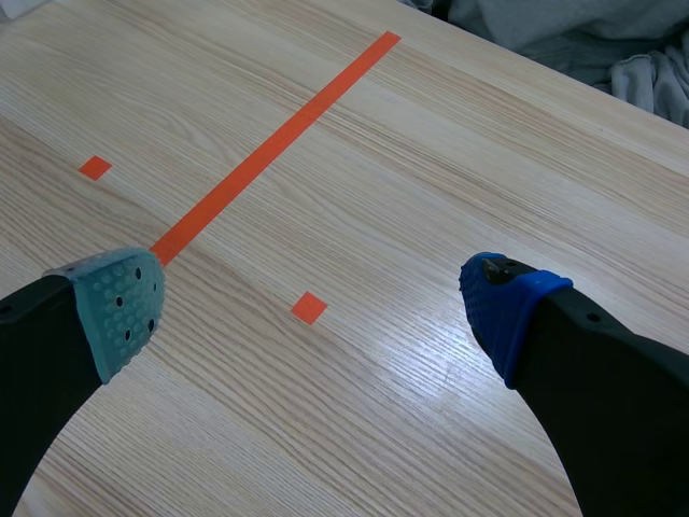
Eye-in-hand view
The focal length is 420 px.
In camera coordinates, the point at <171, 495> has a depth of 24 cm.
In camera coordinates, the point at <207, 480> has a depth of 25 cm.
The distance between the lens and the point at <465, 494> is 26 cm.
